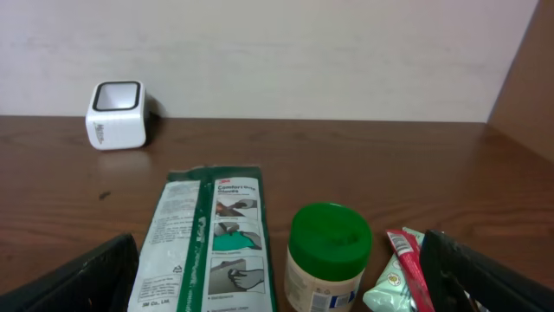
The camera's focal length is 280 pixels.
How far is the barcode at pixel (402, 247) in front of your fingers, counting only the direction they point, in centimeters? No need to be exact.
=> approximately 14 cm
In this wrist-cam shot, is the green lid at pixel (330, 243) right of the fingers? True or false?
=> true
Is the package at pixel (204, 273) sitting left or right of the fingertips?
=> left
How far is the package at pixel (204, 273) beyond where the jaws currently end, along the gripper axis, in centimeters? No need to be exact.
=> approximately 12 cm
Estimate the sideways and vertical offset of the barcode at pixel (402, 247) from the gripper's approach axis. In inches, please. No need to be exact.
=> 5 in to the right, then 5 in down
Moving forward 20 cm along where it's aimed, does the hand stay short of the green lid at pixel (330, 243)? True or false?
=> false
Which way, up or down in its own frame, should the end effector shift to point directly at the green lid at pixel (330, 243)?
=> down
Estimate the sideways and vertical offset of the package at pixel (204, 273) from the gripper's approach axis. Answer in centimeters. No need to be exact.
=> 7 cm to the left, then 14 cm down
